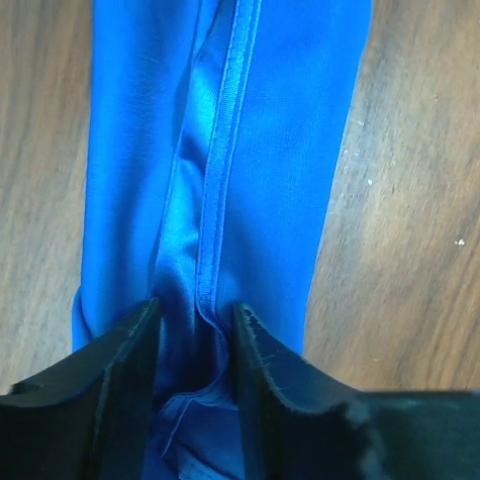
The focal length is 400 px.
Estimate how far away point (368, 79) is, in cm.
15.1
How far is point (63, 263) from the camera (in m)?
0.153
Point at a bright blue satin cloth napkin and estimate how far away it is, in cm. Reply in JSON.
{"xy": [221, 96], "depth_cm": 12.7}
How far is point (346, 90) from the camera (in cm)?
13.8
